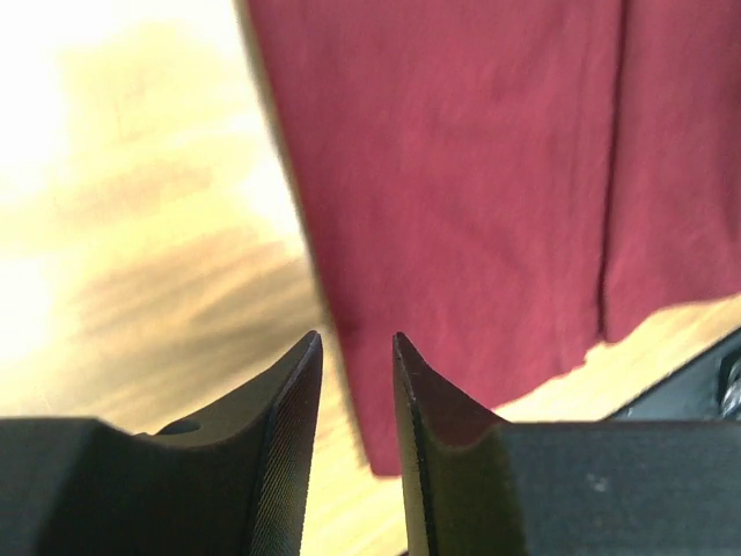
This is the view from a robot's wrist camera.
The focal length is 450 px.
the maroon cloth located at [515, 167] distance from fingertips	0.095 metres
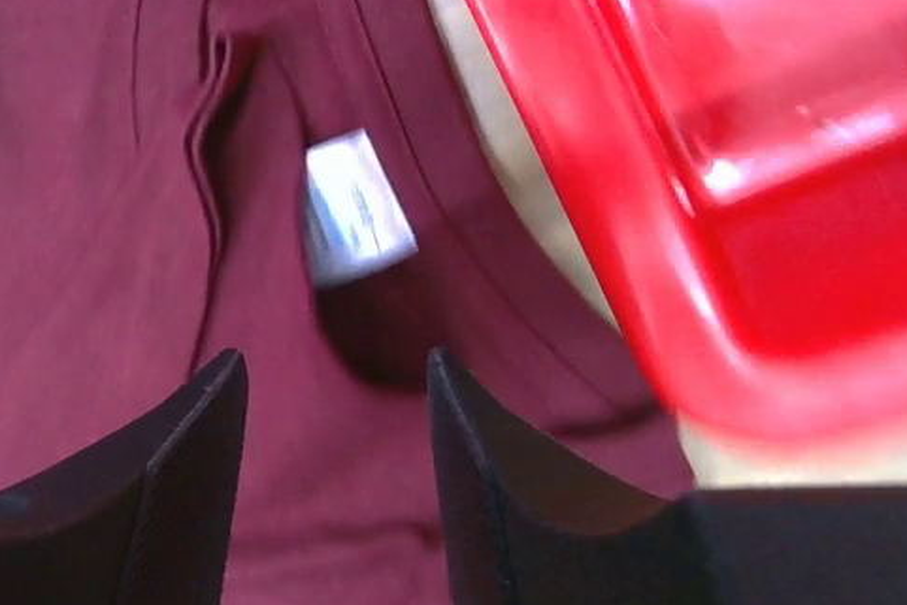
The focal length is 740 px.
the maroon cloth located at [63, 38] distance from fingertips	0.121 metres
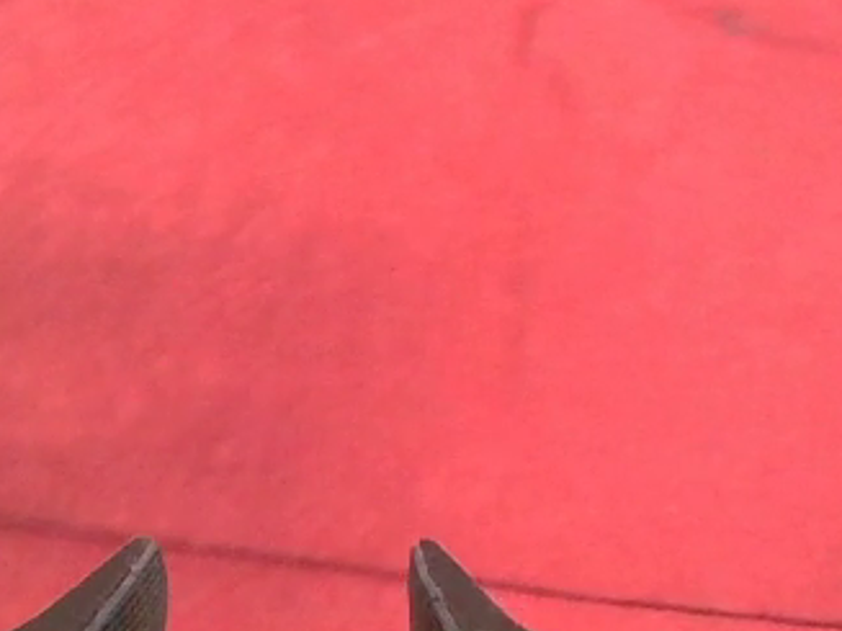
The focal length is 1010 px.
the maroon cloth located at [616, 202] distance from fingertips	0.156 metres
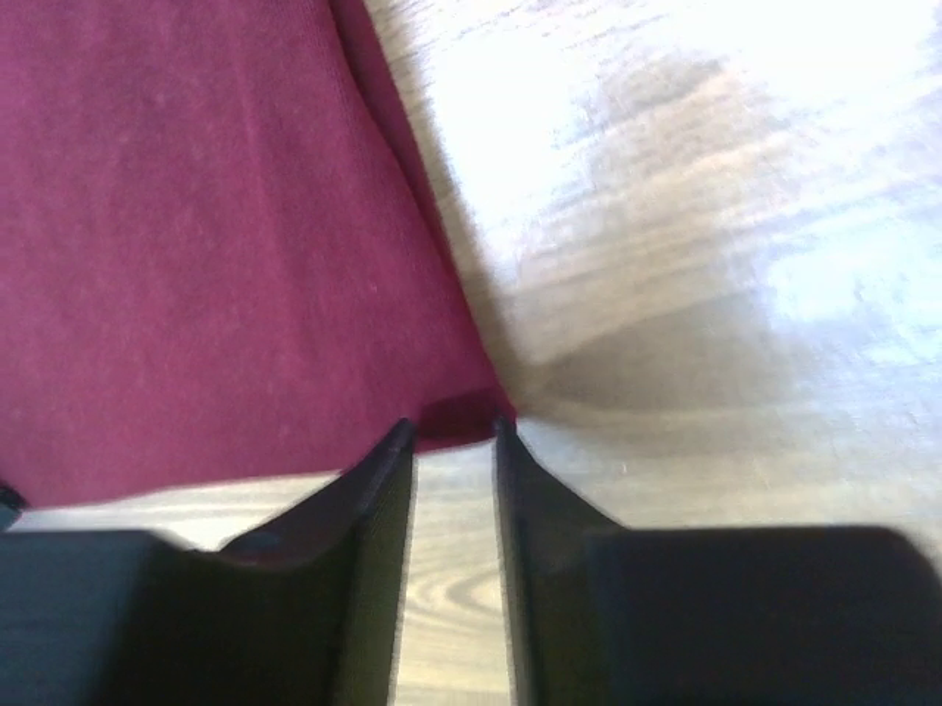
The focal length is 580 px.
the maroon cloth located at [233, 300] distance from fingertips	0.078 metres
